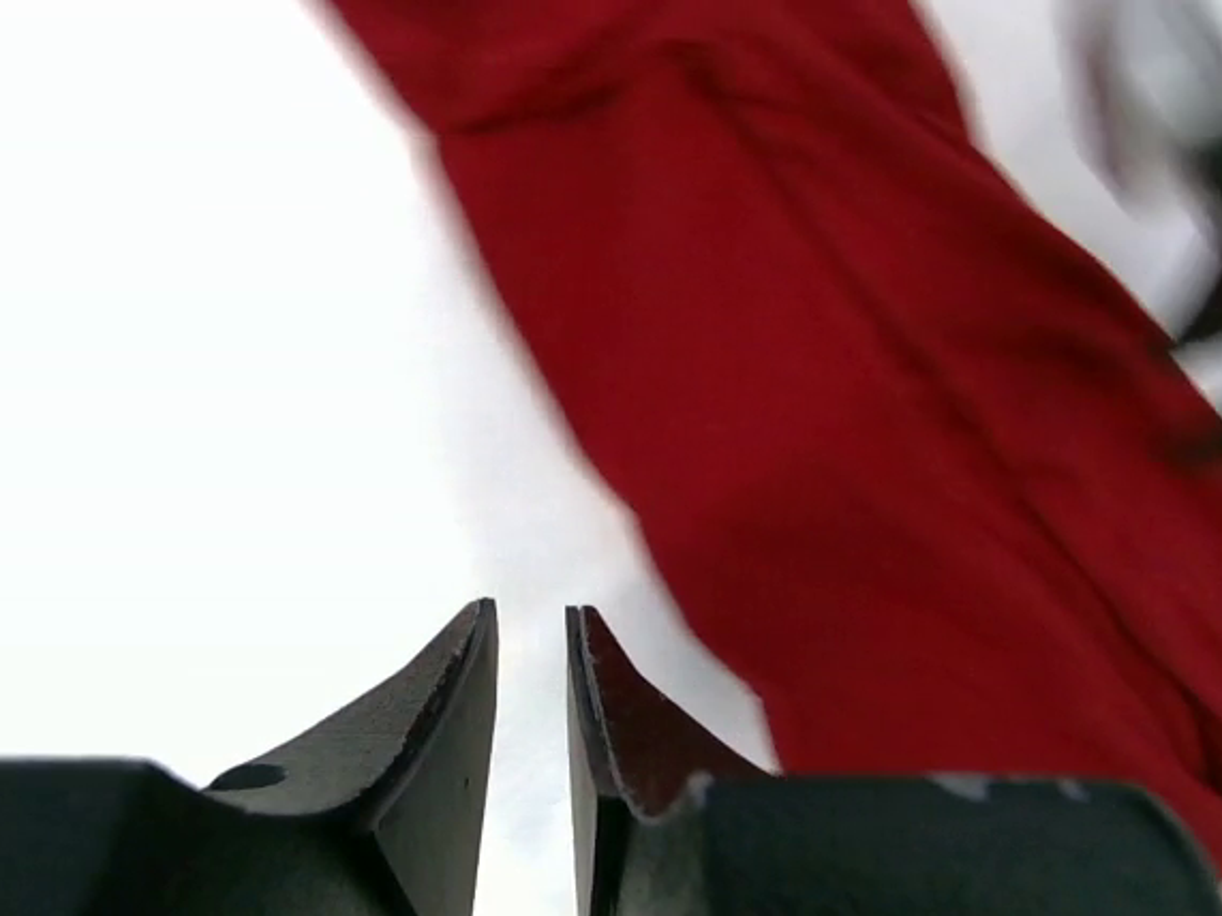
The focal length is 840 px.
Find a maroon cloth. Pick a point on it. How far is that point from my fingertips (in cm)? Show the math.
Where the fingertips would meet: at (528, 619), depth ≈ 14.9 cm
Maroon cloth: at (880, 416), depth ≈ 33.5 cm
Forward = object depth - fingertip depth = 33.5 - 14.9 = 18.6 cm
Right of the fingertips ≈ 13.4 cm
Down from the fingertips ≈ -5.9 cm
Distance = √(forward² + right² + down²) = √(18.6² + 13.4² + (-5.9)²) = 23.7 cm
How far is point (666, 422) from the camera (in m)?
0.33
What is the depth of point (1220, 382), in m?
0.34
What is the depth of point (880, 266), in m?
0.34
